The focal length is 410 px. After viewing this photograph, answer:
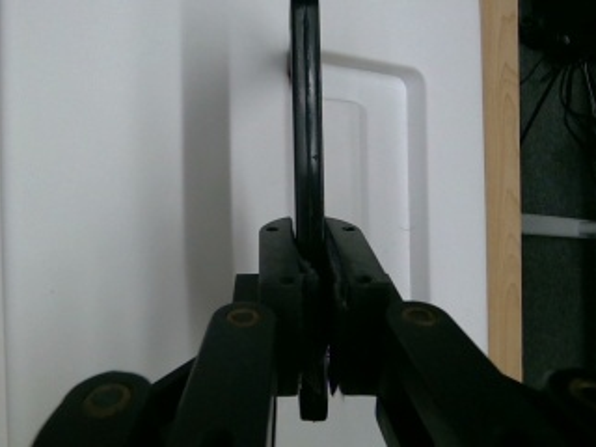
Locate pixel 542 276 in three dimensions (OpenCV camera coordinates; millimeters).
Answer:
(795, 173, 1364)

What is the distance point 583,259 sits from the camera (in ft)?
4.816

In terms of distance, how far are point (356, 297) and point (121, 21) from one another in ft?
0.663

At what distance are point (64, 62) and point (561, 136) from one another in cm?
155.7

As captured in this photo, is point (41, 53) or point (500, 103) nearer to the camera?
point (41, 53)

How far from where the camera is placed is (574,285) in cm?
144.5

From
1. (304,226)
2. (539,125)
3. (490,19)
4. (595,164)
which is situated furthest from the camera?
(595,164)

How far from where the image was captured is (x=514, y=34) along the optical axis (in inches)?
15.49

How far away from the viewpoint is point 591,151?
1.452 metres

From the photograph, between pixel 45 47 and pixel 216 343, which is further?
pixel 45 47

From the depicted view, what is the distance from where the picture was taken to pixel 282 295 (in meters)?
0.079

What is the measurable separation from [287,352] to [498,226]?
0.362 m

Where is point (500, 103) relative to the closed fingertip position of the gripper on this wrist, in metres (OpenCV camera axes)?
(0.184, -0.117, 0.271)

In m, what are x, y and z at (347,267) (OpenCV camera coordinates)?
(0.010, 0.009, 0.085)

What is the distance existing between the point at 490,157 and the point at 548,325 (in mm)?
1259

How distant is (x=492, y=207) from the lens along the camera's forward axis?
1.260 ft

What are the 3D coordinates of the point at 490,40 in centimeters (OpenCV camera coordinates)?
(17.4, -16.7, 37.7)

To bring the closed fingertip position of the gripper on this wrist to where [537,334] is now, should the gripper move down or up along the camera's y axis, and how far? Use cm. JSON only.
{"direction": "down", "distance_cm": 35.4}

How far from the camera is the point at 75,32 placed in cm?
19.7

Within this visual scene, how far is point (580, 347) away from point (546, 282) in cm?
30.9

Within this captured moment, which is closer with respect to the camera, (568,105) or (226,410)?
(226,410)

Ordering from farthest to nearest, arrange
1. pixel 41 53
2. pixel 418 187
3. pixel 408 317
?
pixel 418 187 → pixel 41 53 → pixel 408 317

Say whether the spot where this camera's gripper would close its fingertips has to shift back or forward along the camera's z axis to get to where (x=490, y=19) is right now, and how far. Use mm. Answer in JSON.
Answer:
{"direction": "forward", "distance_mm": 266}

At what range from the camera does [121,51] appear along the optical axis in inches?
8.05

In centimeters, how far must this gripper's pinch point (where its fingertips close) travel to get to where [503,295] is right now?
34.6

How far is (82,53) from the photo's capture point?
0.198 meters

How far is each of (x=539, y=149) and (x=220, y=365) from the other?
4.977ft
